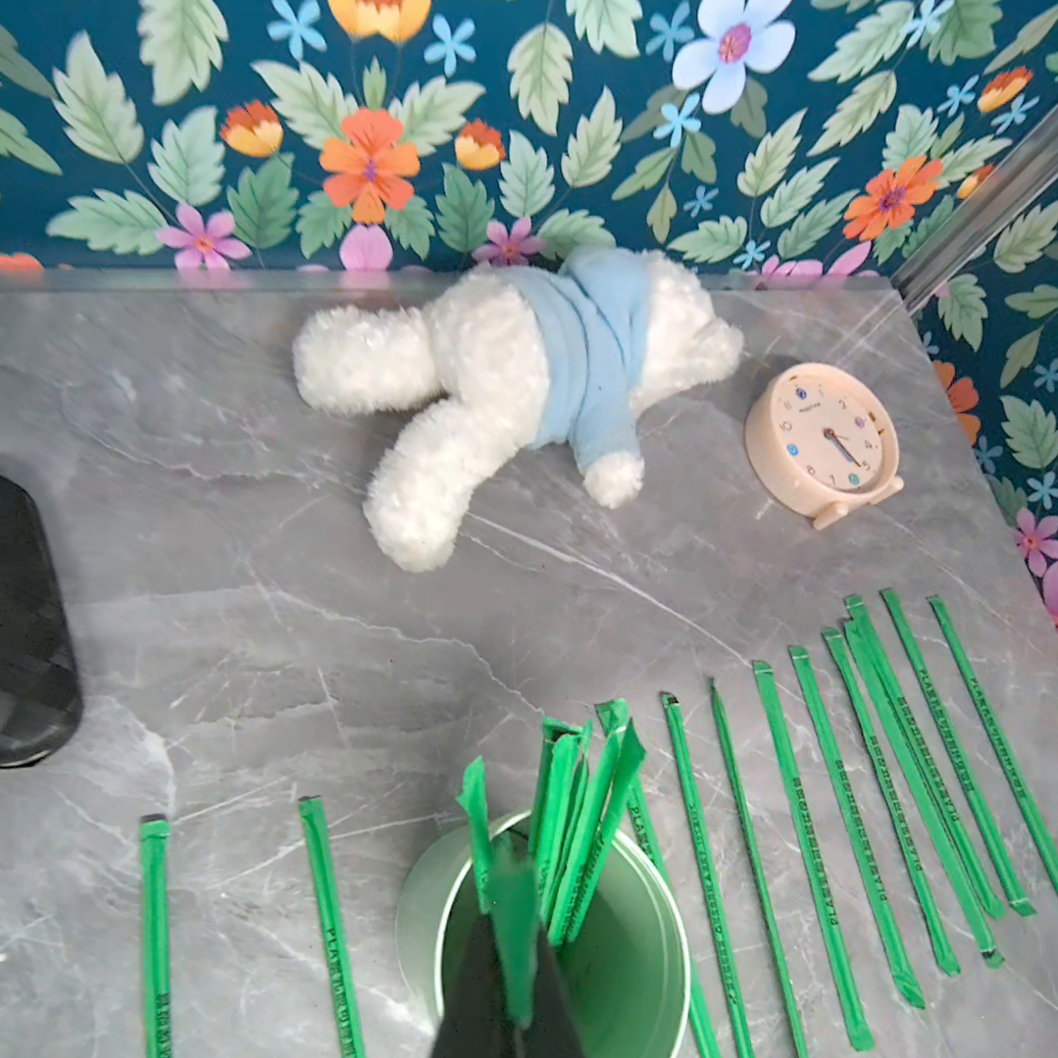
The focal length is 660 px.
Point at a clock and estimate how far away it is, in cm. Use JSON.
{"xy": [818, 431], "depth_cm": 55.6}
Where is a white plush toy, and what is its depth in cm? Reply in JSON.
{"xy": [543, 354], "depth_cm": 42.1}
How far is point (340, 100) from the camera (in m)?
0.43
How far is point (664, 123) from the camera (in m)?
0.50
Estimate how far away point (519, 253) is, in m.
0.57
